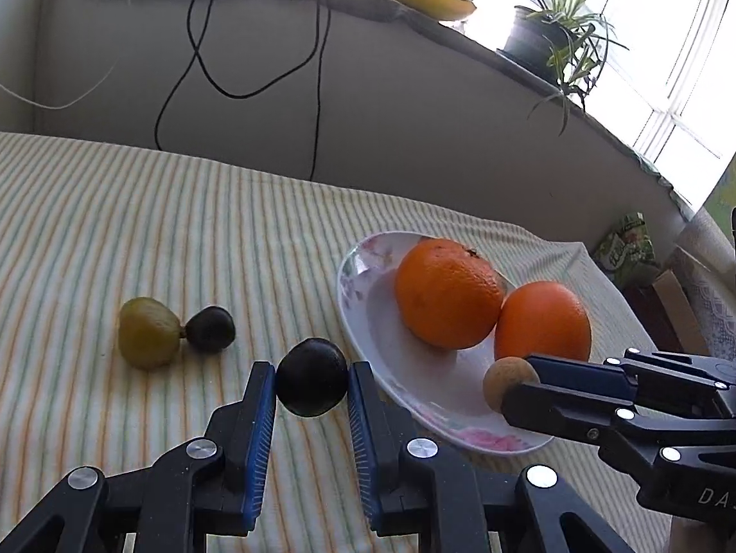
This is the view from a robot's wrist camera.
(1) Any idea how wide the small dark fruit @ [313, 377] is? Answer in a sentence.
Solution: I'd estimate 25 mm.
(2) Depth to the small dark fruit @ [313, 377], please. Answer in a sentence.
Solution: It's 115 mm away.
(3) Let me know the depth of the striped cloth @ [74, 231]. Tell me briefly.
Solution: 226 mm.
